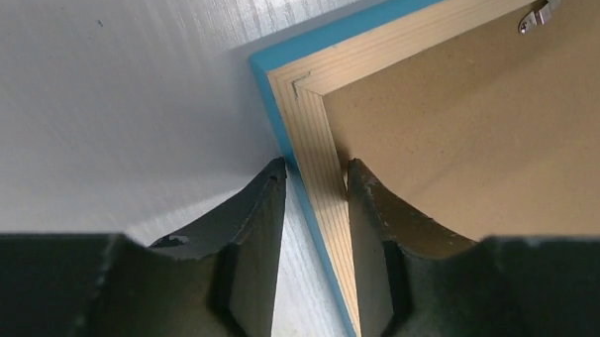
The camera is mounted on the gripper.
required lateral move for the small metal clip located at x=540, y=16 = right
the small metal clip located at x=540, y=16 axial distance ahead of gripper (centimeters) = 6.0
